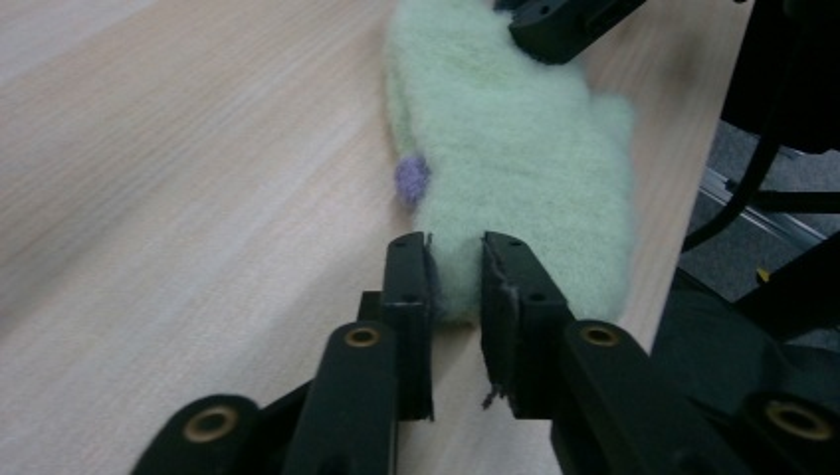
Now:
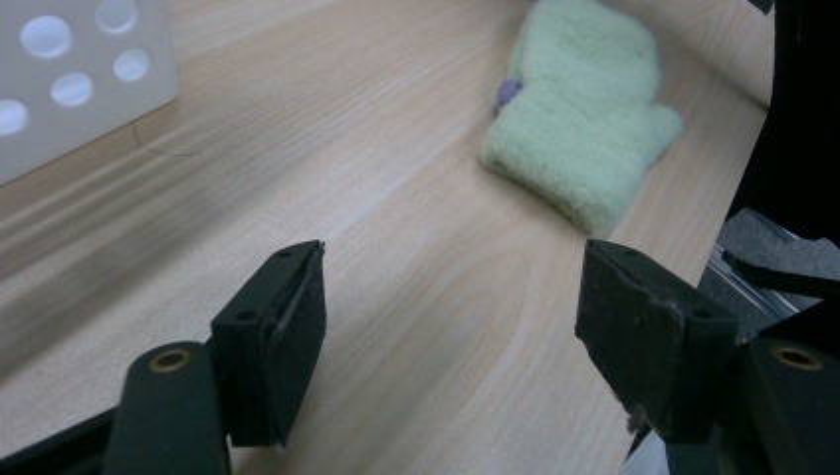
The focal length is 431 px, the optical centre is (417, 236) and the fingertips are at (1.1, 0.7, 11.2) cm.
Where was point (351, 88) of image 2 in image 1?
[188, 109]
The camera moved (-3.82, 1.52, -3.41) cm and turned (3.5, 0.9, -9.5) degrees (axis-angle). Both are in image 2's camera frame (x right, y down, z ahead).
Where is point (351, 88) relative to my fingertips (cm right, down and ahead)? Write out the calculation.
Match in image 1: (188, 109)
Lens distortion: small
Without the rotation = (188, 109) rotated by (-3.5, -0.9, 9.5) degrees = (205, 100)
Disparity in x = 205 - 351 = -146 px
Pixels from centre = 205 - 417 = -212 px
Depth = (focal length * move right - pixels from centre * move ahead) / disparity = (431 * (-3.82) - (-212) * (-3.41)) / (-146) = (-1646.42 - 722.92) / (-146) = -2369.34 / (-146) = 16.2 cm
Right of the camera = (x - centre x) * depth / focal length = (351 - 417) * 16.2 / 431 = -2.5 cm
Down from the camera = (y - centre y) * depth / focal length = (88 - 236) * 16.2 / 431 = -5.6 cm
From the fingertips = (right, down, depth) - fingertips = (-2.5, -5.6, 16.2) - (1.1, 0.7, 11.2) = (-3.6, -6.3, 5.0) cm
Would closing now pinch that exact spot? no
